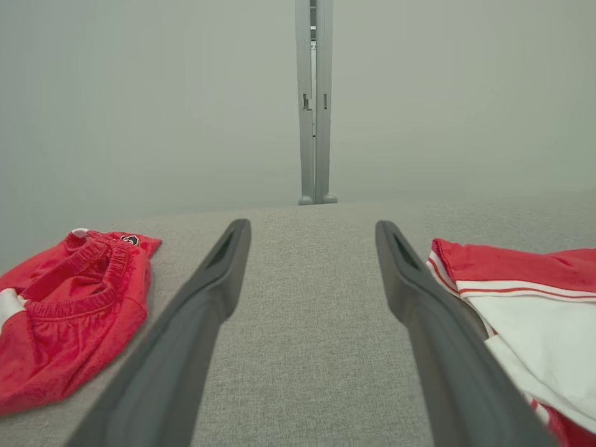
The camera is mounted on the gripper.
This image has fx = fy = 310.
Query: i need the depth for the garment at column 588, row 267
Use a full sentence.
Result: Measured from the camera, the garment at column 588, row 267 is 10.9 inches away.
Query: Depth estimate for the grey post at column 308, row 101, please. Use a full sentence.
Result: In this image, the depth of the grey post at column 308, row 101 is roughly 27.7 inches.
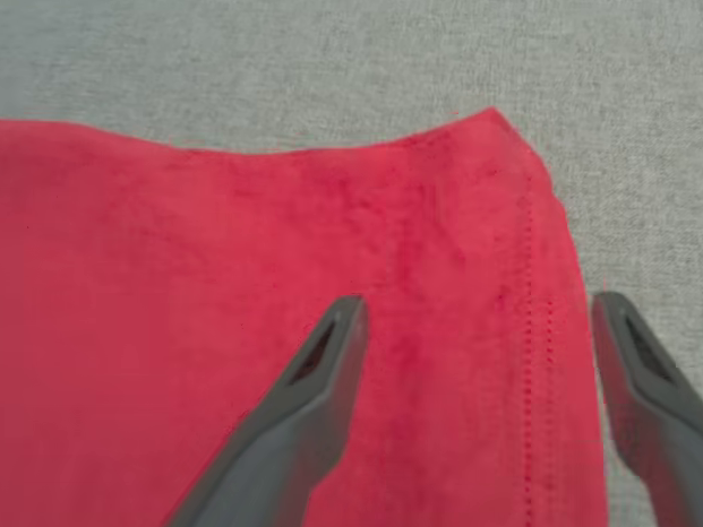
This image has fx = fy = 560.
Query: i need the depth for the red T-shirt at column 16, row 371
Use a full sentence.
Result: Measured from the camera, the red T-shirt at column 16, row 371 is 5.7 inches away.
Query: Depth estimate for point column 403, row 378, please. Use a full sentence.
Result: In this image, the depth of point column 403, row 378 is roughly 5.0 inches.
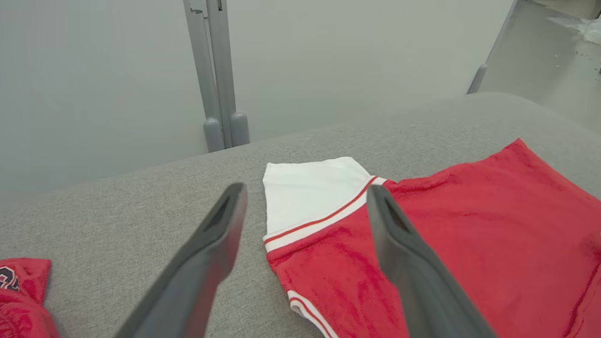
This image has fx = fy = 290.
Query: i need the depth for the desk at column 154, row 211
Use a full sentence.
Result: Measured from the camera, the desk at column 154, row 211 is 12.3 inches away.
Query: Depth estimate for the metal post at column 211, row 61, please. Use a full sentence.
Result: In this image, the depth of the metal post at column 211, row 61 is roughly 24.1 inches.
